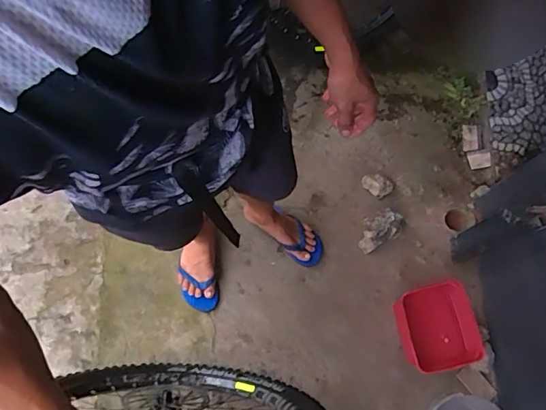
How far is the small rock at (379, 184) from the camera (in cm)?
146.6
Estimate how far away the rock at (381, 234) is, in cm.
141.6
